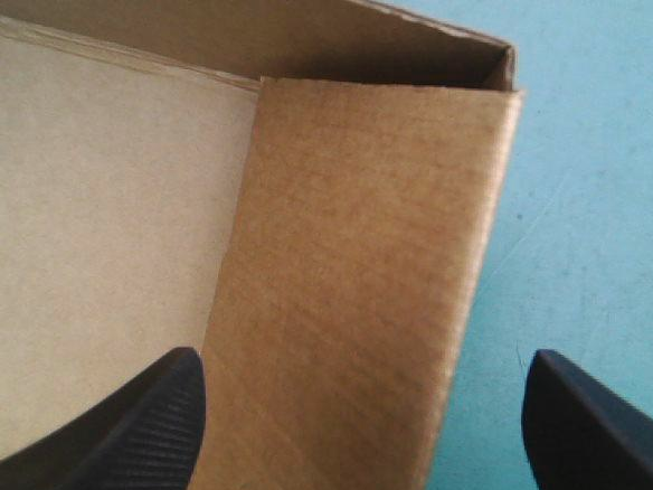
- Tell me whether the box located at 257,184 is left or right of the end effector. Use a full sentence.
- From the hand's current position, the box located at 257,184 is to the left.
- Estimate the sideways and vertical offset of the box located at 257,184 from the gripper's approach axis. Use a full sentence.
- To line the gripper up with the box located at 257,184 in its own frame, it should move 3.5 cm to the left and 2.5 cm up.
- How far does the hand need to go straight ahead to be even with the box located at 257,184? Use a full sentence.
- Along the tool axis, the box located at 257,184 sits beyond the tool tip by 8.0 cm.
